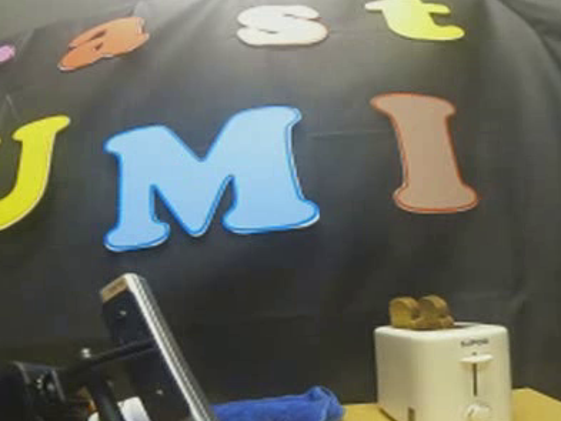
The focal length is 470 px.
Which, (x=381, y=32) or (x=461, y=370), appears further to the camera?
(x=381, y=32)

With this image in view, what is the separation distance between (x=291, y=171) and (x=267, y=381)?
1.321 ft

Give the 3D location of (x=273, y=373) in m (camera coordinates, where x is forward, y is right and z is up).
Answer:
(0.701, -0.010, -0.302)

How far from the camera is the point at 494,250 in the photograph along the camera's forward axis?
28.41 inches

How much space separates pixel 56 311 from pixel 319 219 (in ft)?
1.662

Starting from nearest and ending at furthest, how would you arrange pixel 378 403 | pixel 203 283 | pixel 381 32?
1. pixel 378 403
2. pixel 203 283
3. pixel 381 32

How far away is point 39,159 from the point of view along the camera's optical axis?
0.838 meters

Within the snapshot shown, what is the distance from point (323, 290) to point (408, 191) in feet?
0.783

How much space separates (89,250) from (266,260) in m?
0.321

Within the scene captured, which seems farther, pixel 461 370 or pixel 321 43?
pixel 321 43

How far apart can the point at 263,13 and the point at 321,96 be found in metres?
0.299

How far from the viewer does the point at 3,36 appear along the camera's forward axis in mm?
1019

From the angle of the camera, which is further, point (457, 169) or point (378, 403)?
point (457, 169)

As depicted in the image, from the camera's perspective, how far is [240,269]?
2.404 feet

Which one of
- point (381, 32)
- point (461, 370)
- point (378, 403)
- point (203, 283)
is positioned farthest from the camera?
point (381, 32)

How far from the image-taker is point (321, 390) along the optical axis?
0.628 metres

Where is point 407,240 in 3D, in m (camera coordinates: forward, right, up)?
(0.730, 0.209, -0.048)

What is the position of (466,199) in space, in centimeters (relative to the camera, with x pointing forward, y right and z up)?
(74.3, 31.6, 3.8)

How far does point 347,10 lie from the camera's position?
900 millimetres

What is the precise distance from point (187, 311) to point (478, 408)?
19.15 inches

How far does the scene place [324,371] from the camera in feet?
2.282

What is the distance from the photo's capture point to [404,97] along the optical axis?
2.635 ft

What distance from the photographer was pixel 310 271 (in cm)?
72.5
